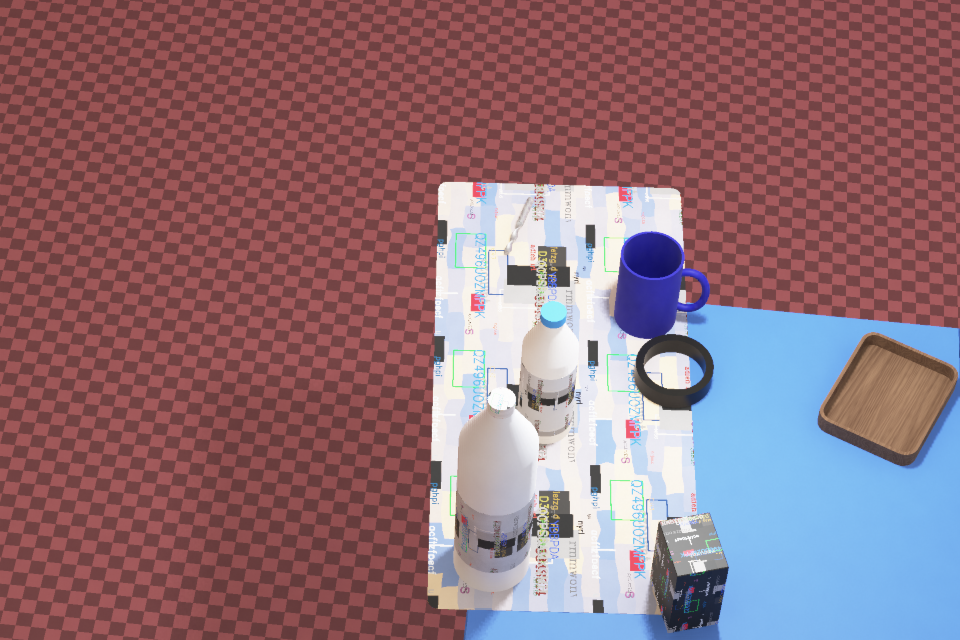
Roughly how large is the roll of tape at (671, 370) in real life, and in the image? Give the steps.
True size ≈ 9.5 cm
Endpoints: (635, 364), (712, 377)
Size in pixels = sqrt((712 - 635)^2 + (377 - 364)^2) = 78 px
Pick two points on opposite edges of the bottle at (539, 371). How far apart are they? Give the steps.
True size ≈ 6.6 cm
Endpoints: (520, 370), (576, 374)
Size in pixels = sqrt((576 - 520)^2 + (374 - 370)^2) = 56 px
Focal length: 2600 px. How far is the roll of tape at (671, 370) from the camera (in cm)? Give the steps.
Depth = focal length * true size / size in pixels = 2600 * 9.5 / 78 = 316.7 cm
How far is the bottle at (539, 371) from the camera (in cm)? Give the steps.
Depth = focal length * true size / size in pixels = 2600 * 6.6 / 56 = 306.4 cm
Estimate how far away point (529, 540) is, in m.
2.949
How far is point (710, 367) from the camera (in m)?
3.165
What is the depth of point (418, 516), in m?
4.185
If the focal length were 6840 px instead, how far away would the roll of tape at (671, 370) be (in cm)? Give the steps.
Depth = focal length * true size / size in pixels = 6840 * 9.5 / 78 = 833.1 cm
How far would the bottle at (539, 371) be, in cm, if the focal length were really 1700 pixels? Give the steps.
Depth = focal length * true size / size in pixels = 1700 * 6.6 / 56 = 200.4 cm
